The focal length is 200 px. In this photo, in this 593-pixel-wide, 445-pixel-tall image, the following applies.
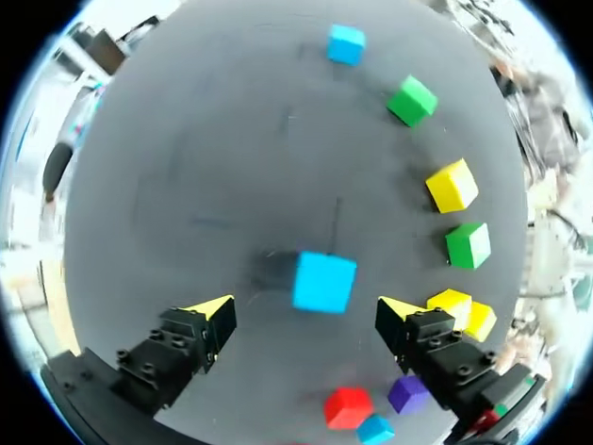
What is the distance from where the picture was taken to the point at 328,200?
0.136 metres

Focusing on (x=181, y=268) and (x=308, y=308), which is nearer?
(x=308, y=308)

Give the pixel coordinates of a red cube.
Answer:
(348, 407)

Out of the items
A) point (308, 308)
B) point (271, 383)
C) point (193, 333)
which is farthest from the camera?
point (271, 383)

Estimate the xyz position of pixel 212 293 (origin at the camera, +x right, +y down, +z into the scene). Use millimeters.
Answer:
(-62, 52, 130)

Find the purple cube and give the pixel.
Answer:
[406,395]

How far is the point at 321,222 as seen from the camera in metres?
0.135

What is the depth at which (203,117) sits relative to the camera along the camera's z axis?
137mm

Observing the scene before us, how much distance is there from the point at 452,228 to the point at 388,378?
0.153m

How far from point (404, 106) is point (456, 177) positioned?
7.1cm

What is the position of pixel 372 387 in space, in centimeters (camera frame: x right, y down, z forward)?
(7.0, 15.5, 12.7)

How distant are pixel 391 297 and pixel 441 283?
5.4 cm

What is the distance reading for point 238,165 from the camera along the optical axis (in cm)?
13.5

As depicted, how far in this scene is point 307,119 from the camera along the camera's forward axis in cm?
13.9

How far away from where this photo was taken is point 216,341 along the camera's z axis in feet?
0.253

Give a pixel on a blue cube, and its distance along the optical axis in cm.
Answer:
[324,282], 10.4 cm

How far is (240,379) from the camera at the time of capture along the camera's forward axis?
0.411 feet

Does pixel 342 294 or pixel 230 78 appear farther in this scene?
pixel 230 78

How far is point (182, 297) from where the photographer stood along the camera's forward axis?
128 millimetres

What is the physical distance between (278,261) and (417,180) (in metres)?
0.127
